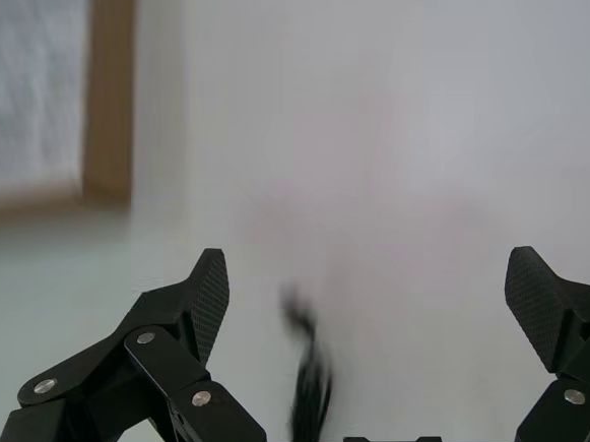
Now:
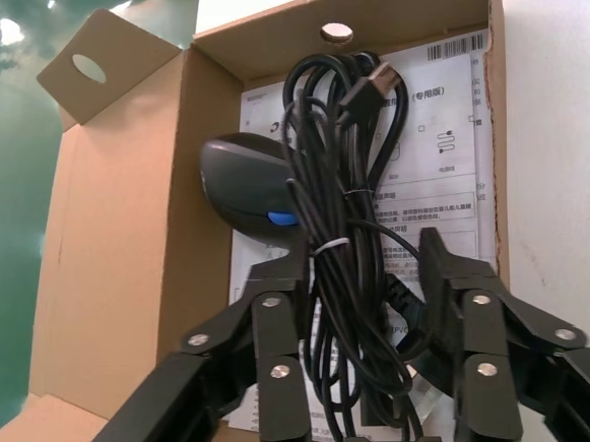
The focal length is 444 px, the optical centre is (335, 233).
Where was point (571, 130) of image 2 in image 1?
out of view
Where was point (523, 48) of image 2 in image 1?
out of view
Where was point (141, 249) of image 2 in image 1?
out of view
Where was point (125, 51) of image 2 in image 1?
out of view
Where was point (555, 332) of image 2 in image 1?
on the gripper
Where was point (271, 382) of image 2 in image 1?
on the gripper
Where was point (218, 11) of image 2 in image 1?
out of view
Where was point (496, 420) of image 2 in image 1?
on the gripper
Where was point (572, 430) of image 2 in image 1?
on the gripper
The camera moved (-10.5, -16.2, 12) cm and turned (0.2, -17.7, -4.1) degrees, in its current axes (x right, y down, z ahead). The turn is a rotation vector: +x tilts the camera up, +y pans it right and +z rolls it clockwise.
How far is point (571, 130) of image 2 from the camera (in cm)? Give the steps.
Match in image 1: out of view, so can't triangulate
Depth by eye ≈ 21.9 cm
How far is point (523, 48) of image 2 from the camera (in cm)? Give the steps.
Match in image 1: out of view, so can't triangulate
Depth by eye ≈ 23.8 cm
